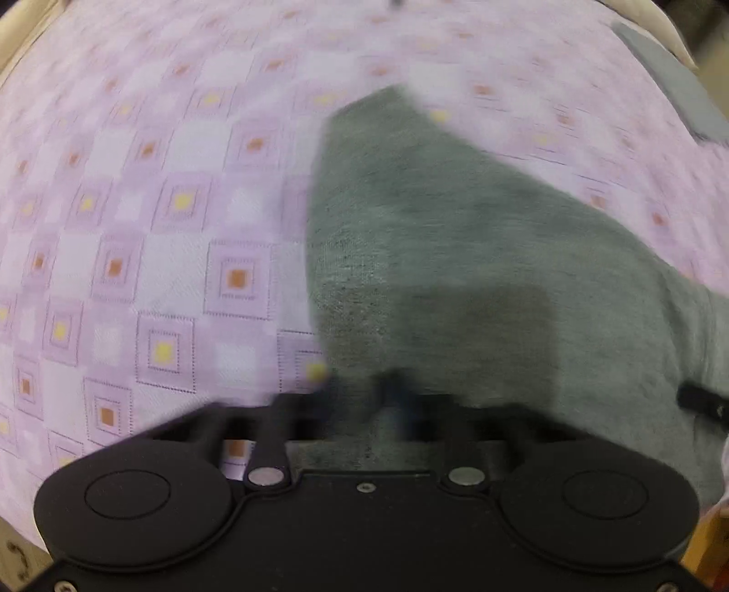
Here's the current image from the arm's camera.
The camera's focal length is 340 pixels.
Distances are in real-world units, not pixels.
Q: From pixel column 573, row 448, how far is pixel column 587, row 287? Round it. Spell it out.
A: Nine centimetres.
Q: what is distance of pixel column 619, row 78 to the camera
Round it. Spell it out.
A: Nineteen centimetres.
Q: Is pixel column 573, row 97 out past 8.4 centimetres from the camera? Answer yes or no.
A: Yes.
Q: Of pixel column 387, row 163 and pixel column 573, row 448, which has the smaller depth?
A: Pixel column 573, row 448.
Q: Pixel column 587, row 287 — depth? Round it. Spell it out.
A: Thirteen centimetres.
